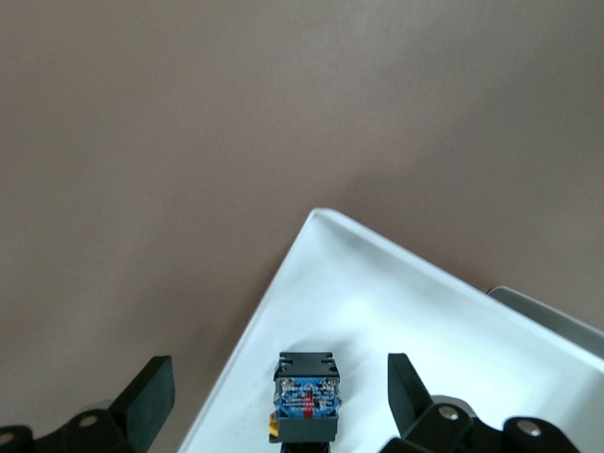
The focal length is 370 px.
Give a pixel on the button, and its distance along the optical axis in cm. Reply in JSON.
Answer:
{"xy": [304, 401], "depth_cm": 21.6}

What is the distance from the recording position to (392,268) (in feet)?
0.824

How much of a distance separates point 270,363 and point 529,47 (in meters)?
0.303

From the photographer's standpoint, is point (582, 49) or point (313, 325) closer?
point (313, 325)

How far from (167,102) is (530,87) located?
10.94 inches

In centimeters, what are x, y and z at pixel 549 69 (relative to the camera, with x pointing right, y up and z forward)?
(19.0, 12.3, 28.0)

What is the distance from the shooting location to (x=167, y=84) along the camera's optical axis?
267mm

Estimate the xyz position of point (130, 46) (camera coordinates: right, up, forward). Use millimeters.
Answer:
(-126, 131, 262)

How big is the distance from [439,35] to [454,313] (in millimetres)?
206

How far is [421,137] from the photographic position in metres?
0.282

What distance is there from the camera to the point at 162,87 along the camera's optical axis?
0.267 meters

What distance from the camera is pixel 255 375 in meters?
0.249

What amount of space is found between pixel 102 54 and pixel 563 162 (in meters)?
0.364

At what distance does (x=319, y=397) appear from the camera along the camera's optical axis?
0.216m

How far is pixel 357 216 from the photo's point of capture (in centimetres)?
28.9

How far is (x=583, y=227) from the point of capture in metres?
0.300

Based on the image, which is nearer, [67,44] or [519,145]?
[67,44]
